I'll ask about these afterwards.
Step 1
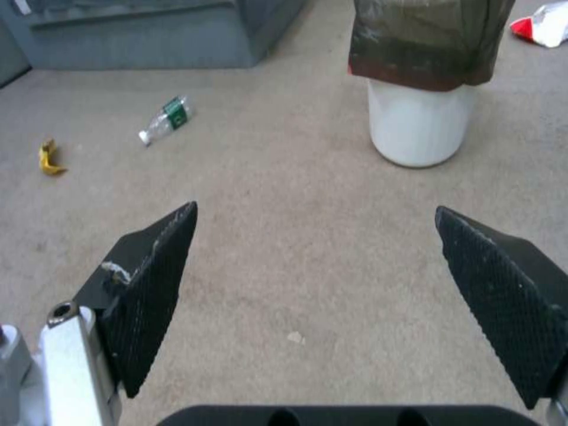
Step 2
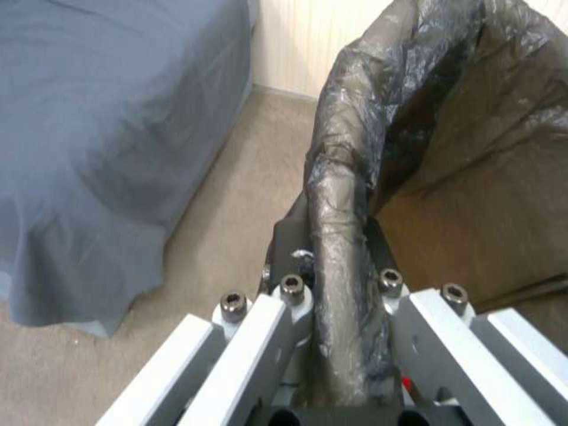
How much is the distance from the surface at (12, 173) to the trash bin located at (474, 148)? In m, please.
0.460
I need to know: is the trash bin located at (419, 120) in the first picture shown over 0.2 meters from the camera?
yes
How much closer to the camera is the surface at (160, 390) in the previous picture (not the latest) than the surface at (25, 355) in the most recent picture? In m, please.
0.077
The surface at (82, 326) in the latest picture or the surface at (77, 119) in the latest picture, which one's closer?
surface at (77, 119) in the latest picture
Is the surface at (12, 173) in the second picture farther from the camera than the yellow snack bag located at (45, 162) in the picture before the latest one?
no
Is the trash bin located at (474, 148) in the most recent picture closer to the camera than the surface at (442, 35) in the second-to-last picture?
yes
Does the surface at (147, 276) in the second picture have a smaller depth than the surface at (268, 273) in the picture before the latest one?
yes
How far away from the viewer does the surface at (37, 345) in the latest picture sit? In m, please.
0.523
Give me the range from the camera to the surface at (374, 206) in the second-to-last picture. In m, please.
0.563
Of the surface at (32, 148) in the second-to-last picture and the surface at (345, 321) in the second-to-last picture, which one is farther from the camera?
surface at (32, 148) in the second-to-last picture
